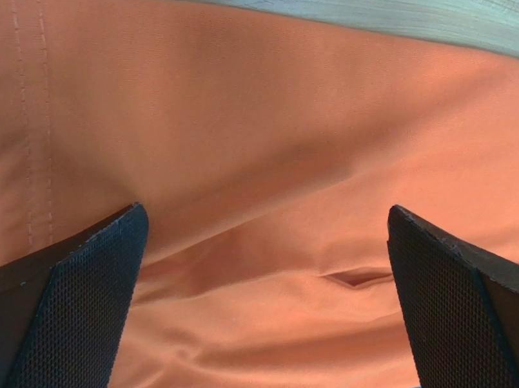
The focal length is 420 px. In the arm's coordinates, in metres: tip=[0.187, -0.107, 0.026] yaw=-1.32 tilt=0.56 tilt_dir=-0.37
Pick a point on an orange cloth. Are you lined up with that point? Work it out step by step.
Orange cloth: pixel (266, 123)
Spot straight below the gripper: (251, 191)
Offset right in the image ~ 0.007 m
Offset up in the image ~ 0.027 m
Image right, in the arm's axes = (cos(yaw), sin(yaw)) = (cos(-1.32), sin(-1.32)) = (0.248, -0.969)
Image up, in the arm's axes = (-sin(yaw), cos(yaw)) = (0.969, 0.248)
Move = offset right * image right + offset up * image up = 0.007 * (0.248, -0.969) + 0.027 * (0.969, 0.248) = (0.028, 0.000) m
New position = tip + move = (0.187, -0.107) + (0.028, 0.000) = (0.215, -0.107) m
Distance to move = sqrt(0.028**2 + 0.000**2) = 0.028 m
Lined up (within 0.02 m)? 0.028 >= 0.02, so no
